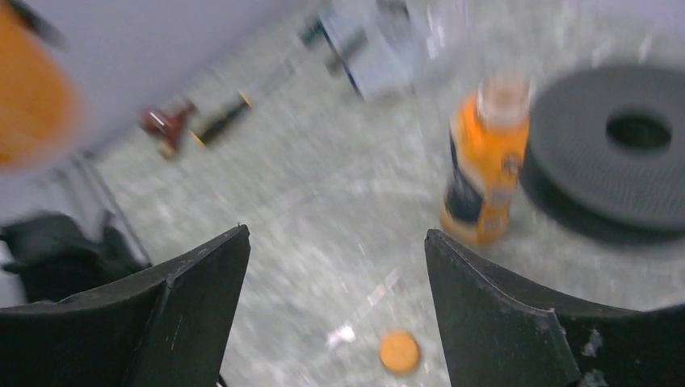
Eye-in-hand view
### Right or left: which way to slide the gripper toward the black disc at (607,116)? Reply in plain English.
My answer: right.

### Looking at the gripper, is the short stubby orange bottle off to its left or its right? Reply in plain English.
Confirmed: right.

### How far must the end effector move forward until its tips are level with the short stubby orange bottle? [centimeters] Reply in plain English.
Approx. 9.7 cm.

